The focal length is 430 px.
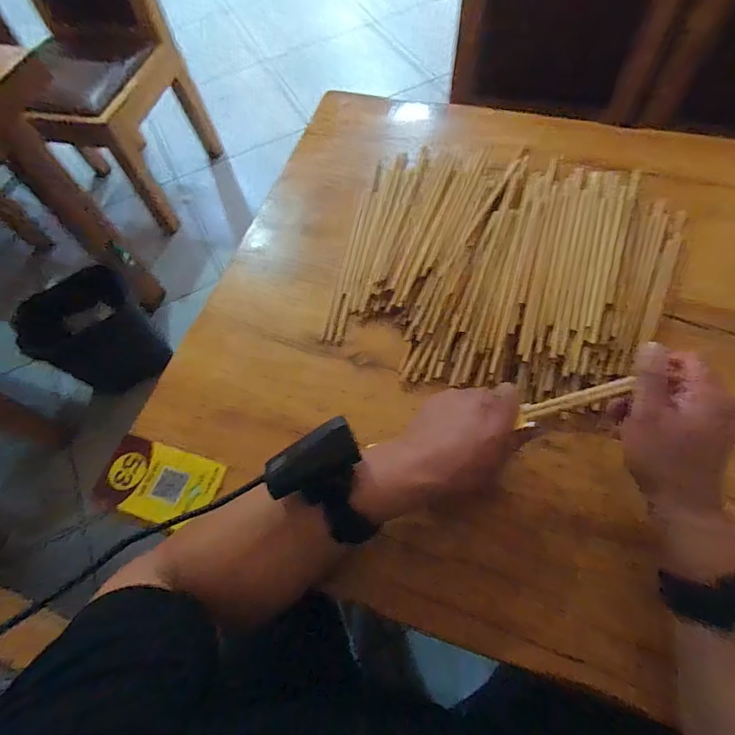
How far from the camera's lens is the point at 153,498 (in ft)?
1.406

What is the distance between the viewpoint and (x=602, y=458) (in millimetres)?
408

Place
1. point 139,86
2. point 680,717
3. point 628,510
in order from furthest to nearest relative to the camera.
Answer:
point 139,86
point 628,510
point 680,717

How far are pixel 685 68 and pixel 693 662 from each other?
1.190m

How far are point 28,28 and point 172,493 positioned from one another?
203.5cm

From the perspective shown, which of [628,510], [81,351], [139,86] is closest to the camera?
[628,510]

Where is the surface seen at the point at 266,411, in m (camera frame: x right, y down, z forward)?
(-0.108, 0.047, 0.459)

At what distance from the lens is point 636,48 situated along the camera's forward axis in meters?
0.971

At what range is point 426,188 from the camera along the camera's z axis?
56.7cm

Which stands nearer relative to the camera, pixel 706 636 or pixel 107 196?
pixel 706 636

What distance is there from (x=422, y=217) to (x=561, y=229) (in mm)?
163

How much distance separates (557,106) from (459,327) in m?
0.994

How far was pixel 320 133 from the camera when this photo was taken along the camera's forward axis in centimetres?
69.0

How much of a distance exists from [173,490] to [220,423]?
0.257 feet

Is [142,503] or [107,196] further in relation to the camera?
[107,196]

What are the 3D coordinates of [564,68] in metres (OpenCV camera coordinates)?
(0.492, -0.746, 1.072)

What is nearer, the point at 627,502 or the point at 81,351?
the point at 627,502

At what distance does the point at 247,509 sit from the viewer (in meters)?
0.331

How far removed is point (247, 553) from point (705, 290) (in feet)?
2.336

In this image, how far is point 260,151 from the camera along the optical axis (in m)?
2.157

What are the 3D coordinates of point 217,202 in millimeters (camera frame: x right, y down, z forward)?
(-704, -775, 2016)

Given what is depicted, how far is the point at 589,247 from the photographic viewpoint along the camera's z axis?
19.04 inches

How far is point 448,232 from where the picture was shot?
51.6 centimetres
